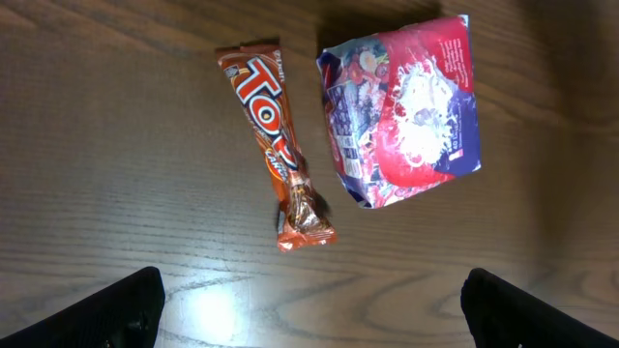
Please state the horizontal and vertical adjustment that aligns the gripper's axis with the orange packet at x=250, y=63.
1. left 0.046 m, up 0.044 m
2. right 0.046 m, down 0.044 m
3. right 0.046 m, up 0.044 m
4. left 0.046 m, down 0.044 m

1

